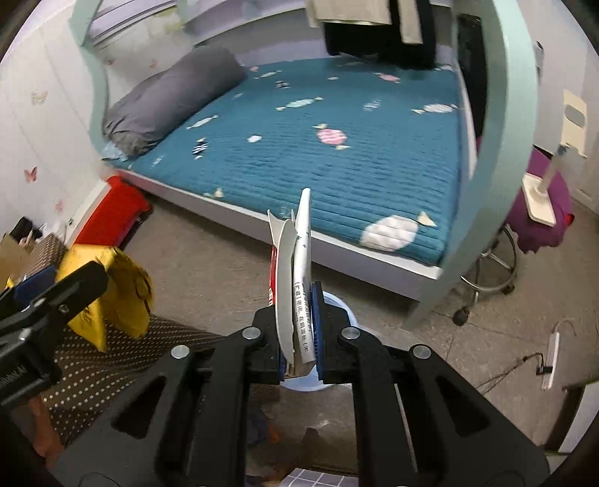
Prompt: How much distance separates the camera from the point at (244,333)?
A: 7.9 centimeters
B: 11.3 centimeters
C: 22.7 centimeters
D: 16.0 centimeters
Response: A

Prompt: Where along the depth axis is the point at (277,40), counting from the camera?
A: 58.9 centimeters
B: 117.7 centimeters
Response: B

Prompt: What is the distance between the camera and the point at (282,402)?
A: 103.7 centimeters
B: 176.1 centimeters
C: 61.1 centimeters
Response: C

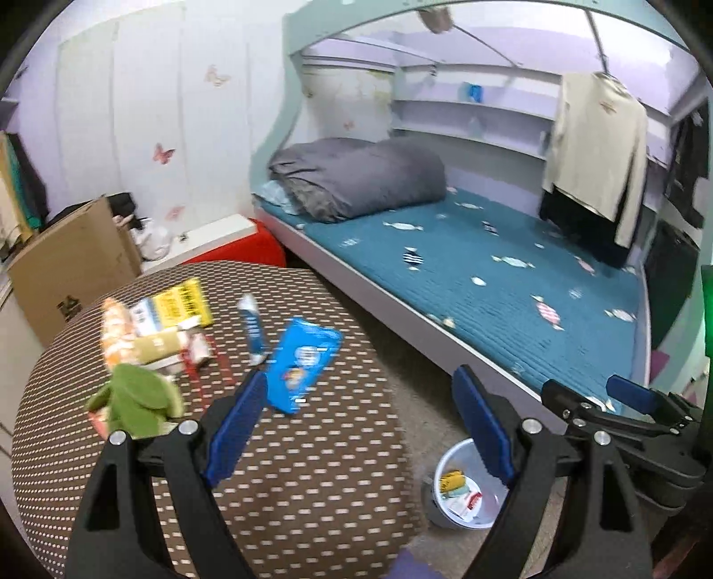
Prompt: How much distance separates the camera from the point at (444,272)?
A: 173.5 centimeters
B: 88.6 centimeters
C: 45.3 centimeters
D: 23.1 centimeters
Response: B

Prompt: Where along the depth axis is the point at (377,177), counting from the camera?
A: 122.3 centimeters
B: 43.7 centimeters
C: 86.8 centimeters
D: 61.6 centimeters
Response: A

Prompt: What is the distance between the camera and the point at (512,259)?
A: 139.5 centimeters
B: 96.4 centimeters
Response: B

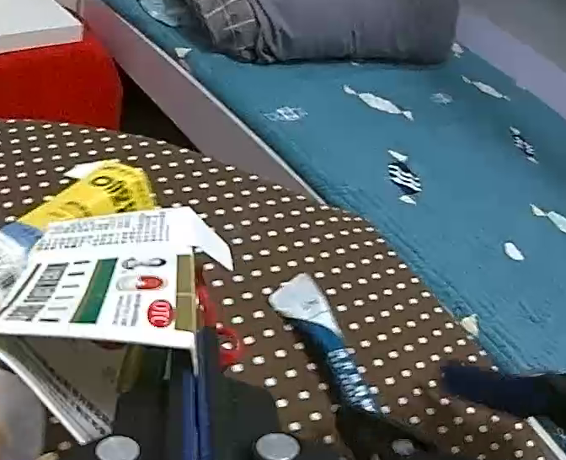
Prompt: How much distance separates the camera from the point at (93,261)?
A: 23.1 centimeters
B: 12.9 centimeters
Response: B

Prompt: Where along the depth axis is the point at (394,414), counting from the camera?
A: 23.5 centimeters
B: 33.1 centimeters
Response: A

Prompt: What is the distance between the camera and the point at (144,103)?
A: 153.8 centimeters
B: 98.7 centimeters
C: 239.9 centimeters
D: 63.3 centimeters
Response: A

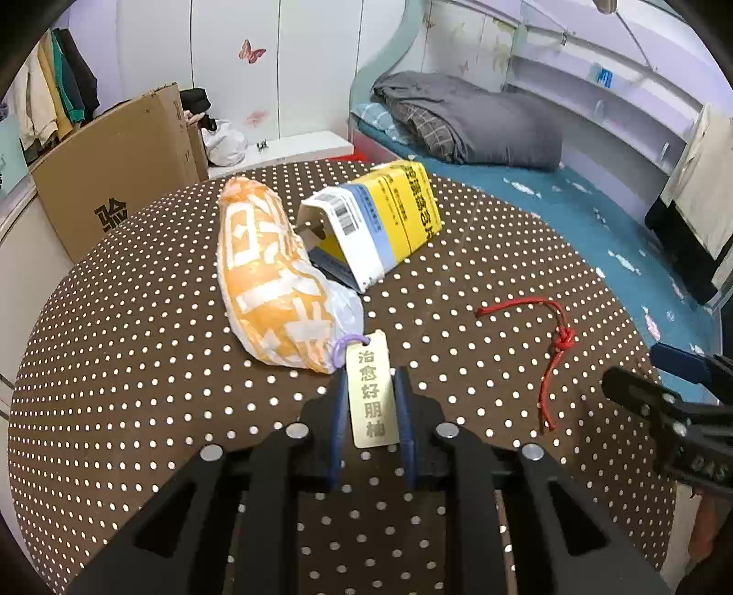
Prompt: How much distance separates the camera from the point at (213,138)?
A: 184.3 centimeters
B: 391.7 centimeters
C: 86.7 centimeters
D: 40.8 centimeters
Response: C

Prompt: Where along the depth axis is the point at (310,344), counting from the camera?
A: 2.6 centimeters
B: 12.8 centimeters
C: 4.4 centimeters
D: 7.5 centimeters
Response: B

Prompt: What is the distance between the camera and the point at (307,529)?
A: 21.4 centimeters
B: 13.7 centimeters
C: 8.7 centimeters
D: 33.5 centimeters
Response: C

